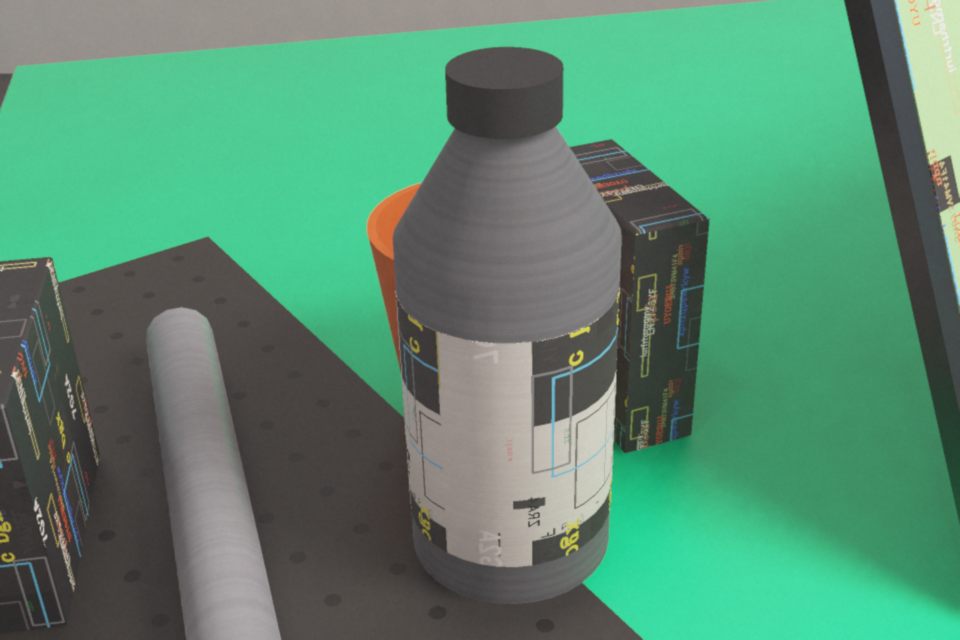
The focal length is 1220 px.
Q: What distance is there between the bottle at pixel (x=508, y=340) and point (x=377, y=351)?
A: 178 mm
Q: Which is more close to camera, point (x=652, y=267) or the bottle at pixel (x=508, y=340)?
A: The bottle at pixel (x=508, y=340)
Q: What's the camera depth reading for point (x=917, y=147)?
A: 324 mm
